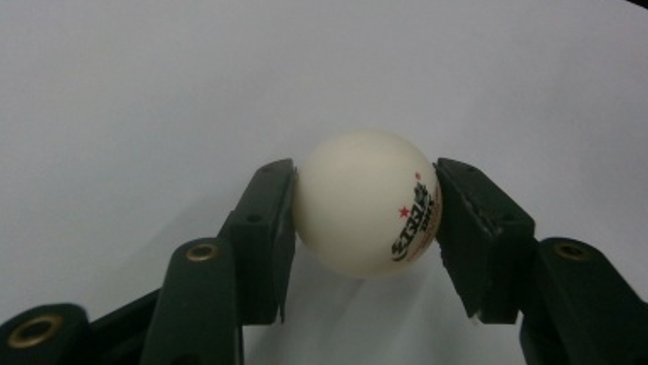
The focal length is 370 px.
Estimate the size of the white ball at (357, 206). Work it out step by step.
Actual size ≈ 3.3 cm
Edges: (295, 222), (438, 186)
Size in pixels = √((438 - 295)² + (222 - 186)²) = 147 px
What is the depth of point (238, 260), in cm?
7.1
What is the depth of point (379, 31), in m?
0.20
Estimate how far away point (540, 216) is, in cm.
14.8
